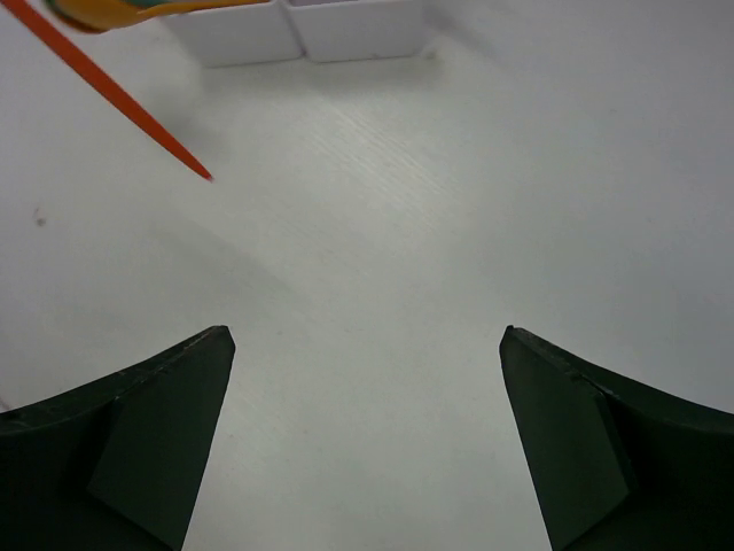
### What is the depth value of point x=404, y=276?
A. 0.185 m
B. 0.343 m
B. 0.343 m

### Distance of point x=184, y=180 relative to point x=287, y=442?
A. 0.226 m
B. 0.789 m
C. 0.121 m
D. 0.422 m
A. 0.226 m

### How far away does point x=427, y=386 sit from the point where this was shot?
A. 0.147 m
B. 0.098 m
C. 0.335 m
D. 0.222 m
C. 0.335 m

### How far do you reckon point x=427, y=386 is from point x=404, y=276?
A. 0.048 m
B. 0.028 m
C. 0.084 m
C. 0.084 m

